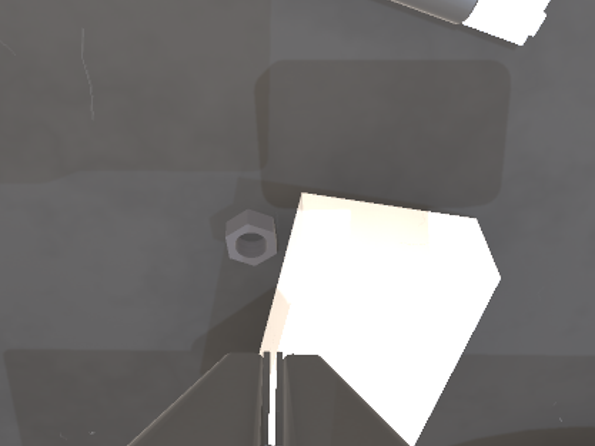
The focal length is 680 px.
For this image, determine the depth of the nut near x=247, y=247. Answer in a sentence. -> The distance from the camera to the nut near x=247, y=247 is 18.7 centimetres.
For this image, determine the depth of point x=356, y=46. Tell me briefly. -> The distance from the camera to point x=356, y=46 is 15.4 centimetres.
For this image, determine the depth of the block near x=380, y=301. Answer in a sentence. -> The distance from the camera to the block near x=380, y=301 is 17.0 centimetres.
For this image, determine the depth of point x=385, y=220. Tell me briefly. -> The distance from the camera to point x=385, y=220 is 17.7 centimetres.
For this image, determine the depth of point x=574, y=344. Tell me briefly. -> The distance from the camera to point x=574, y=344 is 22.1 centimetres.
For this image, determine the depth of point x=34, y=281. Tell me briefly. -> The distance from the camera to point x=34, y=281 is 19.6 centimetres.
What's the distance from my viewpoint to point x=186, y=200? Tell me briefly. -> Judging by eye, point x=186, y=200 is 17.9 centimetres from the camera.
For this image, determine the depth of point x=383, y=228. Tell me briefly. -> Judging by eye, point x=383, y=228 is 17.3 centimetres from the camera.
